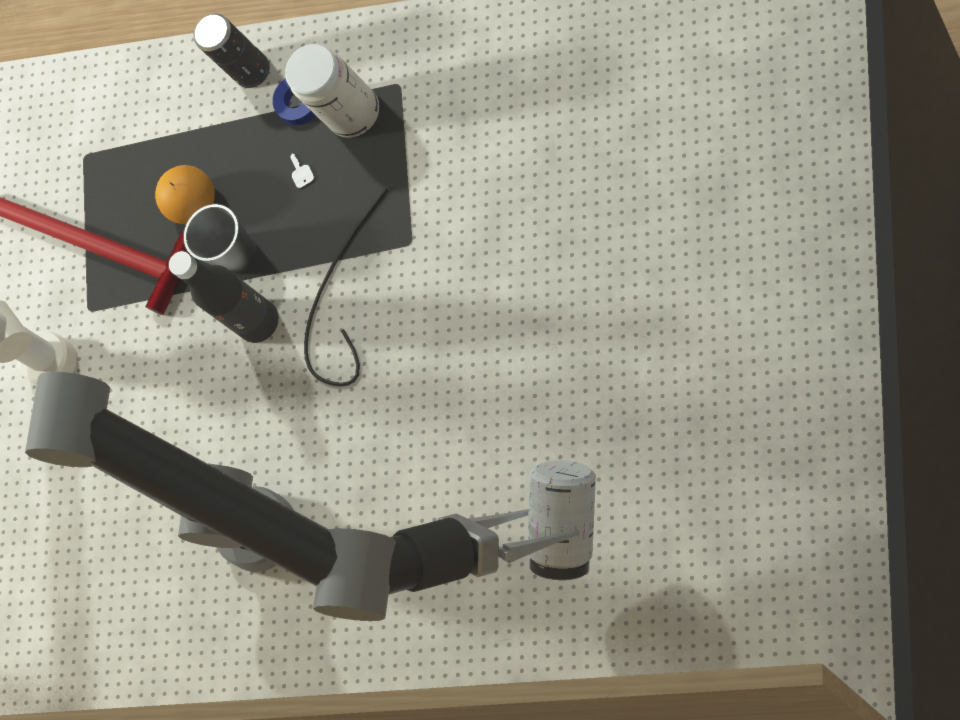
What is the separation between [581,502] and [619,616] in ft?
0.629

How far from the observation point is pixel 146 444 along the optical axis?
289.6 cm

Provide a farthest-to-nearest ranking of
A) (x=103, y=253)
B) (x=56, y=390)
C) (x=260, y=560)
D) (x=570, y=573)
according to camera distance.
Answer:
(x=103, y=253) → (x=260, y=560) → (x=570, y=573) → (x=56, y=390)

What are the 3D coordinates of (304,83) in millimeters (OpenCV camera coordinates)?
(-222, -350, 3378)

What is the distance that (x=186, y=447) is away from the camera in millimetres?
3454

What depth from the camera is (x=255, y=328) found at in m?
3.424

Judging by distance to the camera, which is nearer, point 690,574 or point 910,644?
point 910,644

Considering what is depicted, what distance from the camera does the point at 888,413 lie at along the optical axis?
301.2 centimetres

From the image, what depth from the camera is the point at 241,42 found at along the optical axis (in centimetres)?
349.6

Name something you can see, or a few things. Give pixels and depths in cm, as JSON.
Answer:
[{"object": "jar", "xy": [332, 90], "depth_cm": 338.3}, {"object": "key", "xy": [301, 173], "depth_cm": 351.2}]

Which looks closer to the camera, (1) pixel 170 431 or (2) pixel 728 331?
(2) pixel 728 331

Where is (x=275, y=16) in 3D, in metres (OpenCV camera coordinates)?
(-0.345, -0.579, 4.496)

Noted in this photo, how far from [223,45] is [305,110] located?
0.141m

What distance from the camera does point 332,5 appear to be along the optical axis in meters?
4.464

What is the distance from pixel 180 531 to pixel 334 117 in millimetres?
586

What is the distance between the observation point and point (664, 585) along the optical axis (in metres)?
3.177

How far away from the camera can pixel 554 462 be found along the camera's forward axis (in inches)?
122.46

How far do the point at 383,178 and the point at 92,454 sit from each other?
736 mm
